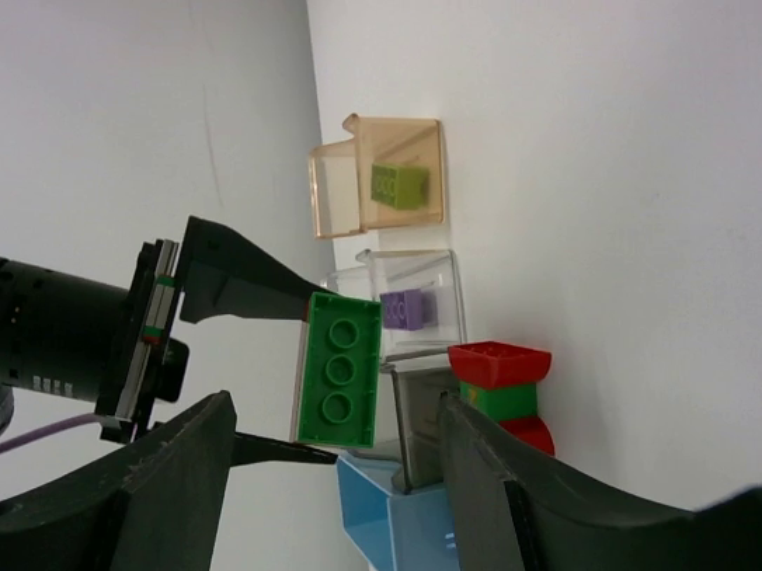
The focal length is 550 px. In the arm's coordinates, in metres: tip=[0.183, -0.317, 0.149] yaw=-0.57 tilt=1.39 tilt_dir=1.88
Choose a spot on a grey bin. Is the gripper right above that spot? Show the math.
Grey bin: pixel (416, 418)
Spot straight below the gripper: (745, 370)
Error right in the image ≈ -0.175 m
Error up in the image ≈ -0.070 m
Image right, in the arm's axes = (cos(yaw), sin(yaw)) = (cos(-0.57), sin(-0.57)) = (0.842, -0.540)
Image up, in the arm's axes = (-sin(yaw), cos(yaw)) = (0.540, 0.842)
Move = error right * image right + error up * image up = -0.175 * (0.842, -0.540) + (-0.070) * (0.540, 0.842) = (-0.185, 0.036) m
Goal = tip + move = (0.183, -0.317) + (-0.185, 0.036) = (-0.002, -0.281) m
Length of the move = sqrt((-0.185)^2 + 0.036^2) = 0.188 m
Lined up (within 0.02 m)? 0.188 >= 0.02, so no
